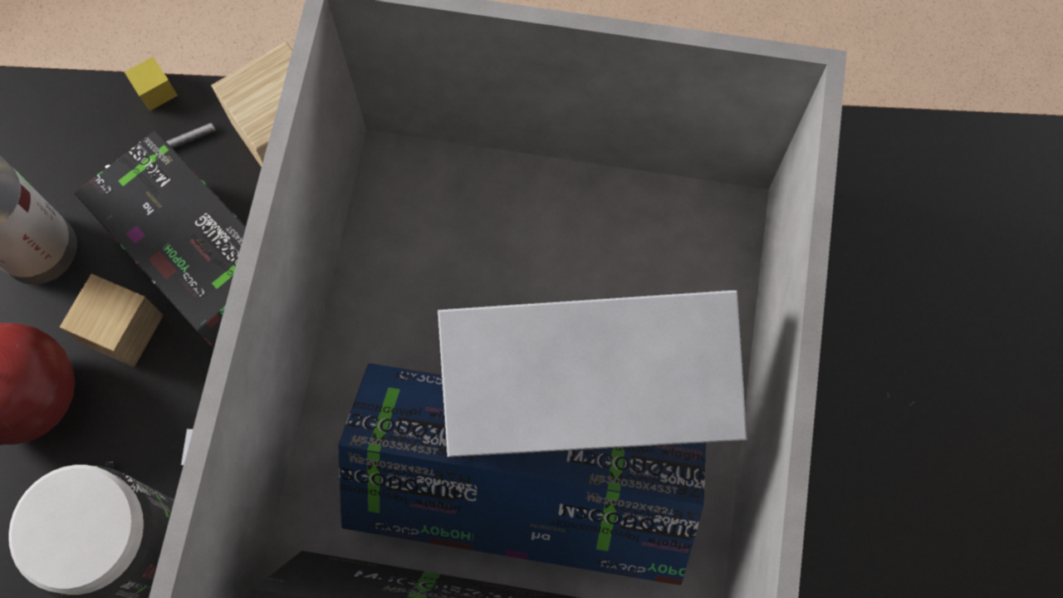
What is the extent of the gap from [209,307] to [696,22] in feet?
4.53

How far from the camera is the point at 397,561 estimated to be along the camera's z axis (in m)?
0.71

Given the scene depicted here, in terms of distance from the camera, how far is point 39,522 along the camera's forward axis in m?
0.58

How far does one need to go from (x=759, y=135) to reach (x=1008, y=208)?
0.652ft

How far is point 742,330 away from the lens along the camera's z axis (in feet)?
2.49

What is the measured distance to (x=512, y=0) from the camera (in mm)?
1916

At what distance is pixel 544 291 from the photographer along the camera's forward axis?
0.77 meters

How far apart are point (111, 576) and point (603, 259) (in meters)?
0.36

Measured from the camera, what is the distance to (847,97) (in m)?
1.86

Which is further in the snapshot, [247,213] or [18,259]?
[247,213]

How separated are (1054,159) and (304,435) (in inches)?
21.31

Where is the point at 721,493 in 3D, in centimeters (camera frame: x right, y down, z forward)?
(11.9, 12.2, 72.5)

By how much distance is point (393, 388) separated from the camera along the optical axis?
67.4 centimetres

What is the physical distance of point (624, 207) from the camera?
78.7 centimetres

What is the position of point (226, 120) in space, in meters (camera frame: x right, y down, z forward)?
(-0.214, -0.125, 0.812)

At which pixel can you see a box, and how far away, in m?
(592, 374), 0.592 m

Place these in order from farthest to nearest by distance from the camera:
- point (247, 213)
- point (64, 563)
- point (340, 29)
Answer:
point (247, 213) → point (340, 29) → point (64, 563)

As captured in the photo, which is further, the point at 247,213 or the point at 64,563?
the point at 247,213
